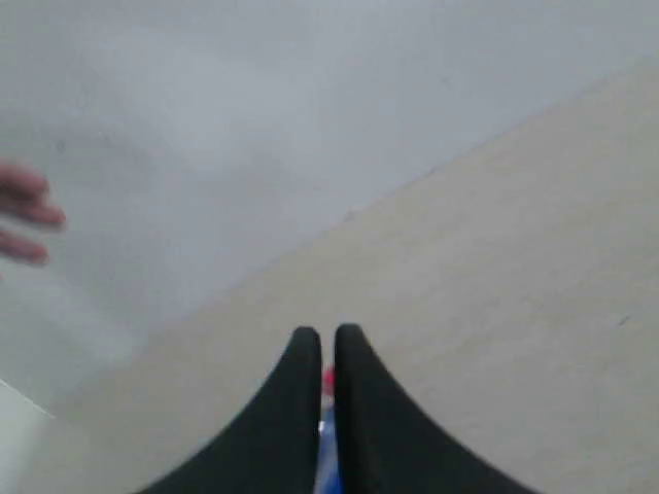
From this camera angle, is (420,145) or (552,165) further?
(420,145)

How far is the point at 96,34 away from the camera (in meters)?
0.615

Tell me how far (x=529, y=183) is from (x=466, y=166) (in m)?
0.127

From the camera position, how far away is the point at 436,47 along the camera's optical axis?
0.590m

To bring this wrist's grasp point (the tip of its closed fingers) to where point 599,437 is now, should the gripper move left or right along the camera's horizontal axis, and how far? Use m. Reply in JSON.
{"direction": "right", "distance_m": 0.152}

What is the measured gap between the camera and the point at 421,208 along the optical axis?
0.632m

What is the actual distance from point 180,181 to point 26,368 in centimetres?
57.5

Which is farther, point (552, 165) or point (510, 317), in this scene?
point (552, 165)

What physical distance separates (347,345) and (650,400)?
0.262 m

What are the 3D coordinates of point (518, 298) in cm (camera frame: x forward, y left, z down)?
(40.4, -15.1, 5.8)

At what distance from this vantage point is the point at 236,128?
664 mm

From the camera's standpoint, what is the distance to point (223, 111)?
65.4 centimetres

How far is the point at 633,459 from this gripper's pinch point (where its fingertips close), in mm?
234

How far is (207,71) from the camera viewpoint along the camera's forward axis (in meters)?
0.627

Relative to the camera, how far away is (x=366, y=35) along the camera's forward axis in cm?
58.9

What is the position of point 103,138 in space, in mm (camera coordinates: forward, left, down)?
(691, 303, -118)

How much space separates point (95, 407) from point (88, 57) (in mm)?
521

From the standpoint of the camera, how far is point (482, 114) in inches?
24.77

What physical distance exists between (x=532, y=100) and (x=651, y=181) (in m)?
0.224

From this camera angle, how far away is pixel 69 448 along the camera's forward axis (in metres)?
0.738

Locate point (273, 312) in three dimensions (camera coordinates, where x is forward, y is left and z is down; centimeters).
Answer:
(66.5, 7.2, 11.4)

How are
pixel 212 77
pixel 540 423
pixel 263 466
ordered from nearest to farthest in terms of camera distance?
pixel 263 466 → pixel 540 423 → pixel 212 77

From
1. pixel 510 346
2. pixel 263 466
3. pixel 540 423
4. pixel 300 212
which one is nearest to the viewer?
pixel 263 466

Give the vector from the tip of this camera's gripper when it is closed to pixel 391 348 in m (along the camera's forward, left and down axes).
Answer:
(0.339, -0.058, 0.079)

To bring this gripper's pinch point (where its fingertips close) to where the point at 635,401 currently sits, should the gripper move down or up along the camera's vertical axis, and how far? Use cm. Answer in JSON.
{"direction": "down", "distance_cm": 6.8}

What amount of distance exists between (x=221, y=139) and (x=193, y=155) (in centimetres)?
5.0
